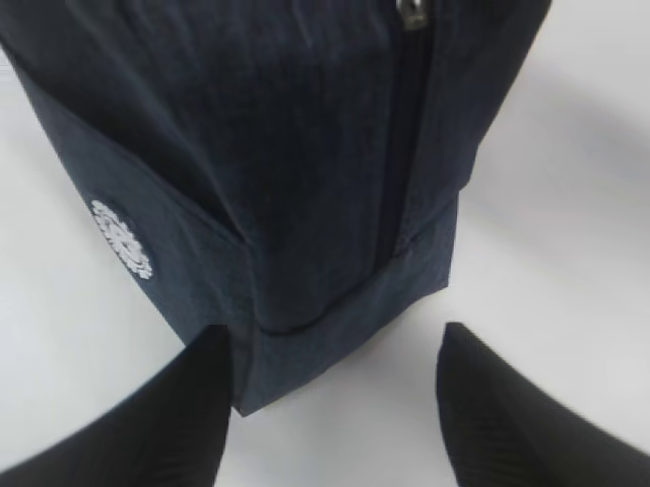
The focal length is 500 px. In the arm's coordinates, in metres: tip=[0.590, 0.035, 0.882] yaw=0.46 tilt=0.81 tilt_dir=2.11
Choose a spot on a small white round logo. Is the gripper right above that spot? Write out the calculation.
Small white round logo: pixel (129, 256)
Spot straight below the gripper: (347, 396)
Offset right in the image ≈ -0.061 m
Offset up in the image ≈ 0.032 m
Image right, in the arm's axes = (cos(yaw), sin(yaw)) = (cos(0.46), sin(0.46)) = (0.896, 0.444)
Image up, in the arm's axes = (-sin(yaw), cos(yaw)) = (-0.444, 0.896)
Move = offset right × image right + offset up × image up = -0.061 × (0.896, 0.444) + 0.032 × (-0.444, 0.896) = (-0.069, 0.002) m
New position = tip + move = (0.590, 0.035) + (-0.069, 0.002) = (0.521, 0.037) m
Length of the move = √((-0.069)² + 0.002²) = 0.069 m
Lined up (within 0.02 m)? 0.069 ≥ 0.02, so no
